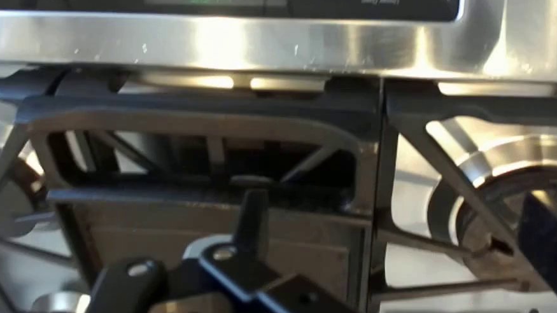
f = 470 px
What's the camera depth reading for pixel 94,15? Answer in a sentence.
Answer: That's 10.7 inches.
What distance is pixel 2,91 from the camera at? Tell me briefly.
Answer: Roughly 11.2 inches.
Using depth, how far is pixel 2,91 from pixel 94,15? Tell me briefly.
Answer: Close to 2.8 inches.
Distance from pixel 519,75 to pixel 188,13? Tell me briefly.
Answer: Straight line: 7.3 inches.
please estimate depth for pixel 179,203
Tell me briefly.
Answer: Approximately 11.1 inches.
